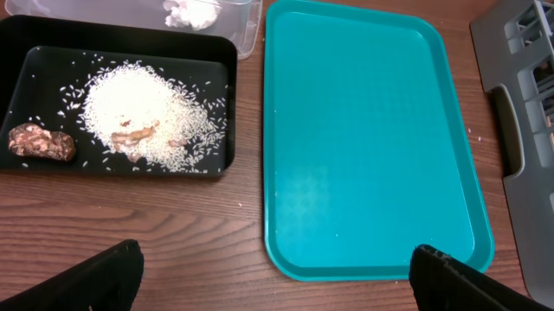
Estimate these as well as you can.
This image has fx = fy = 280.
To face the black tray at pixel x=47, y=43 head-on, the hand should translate 29.1 centimeters left and 4.7 centimeters up.
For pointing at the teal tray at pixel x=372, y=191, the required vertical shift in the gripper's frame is down.
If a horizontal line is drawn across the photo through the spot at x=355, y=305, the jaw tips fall above it.
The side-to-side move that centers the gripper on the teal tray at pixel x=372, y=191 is 12.6 centimeters right.
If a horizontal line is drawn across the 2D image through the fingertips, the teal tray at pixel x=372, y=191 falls above it.
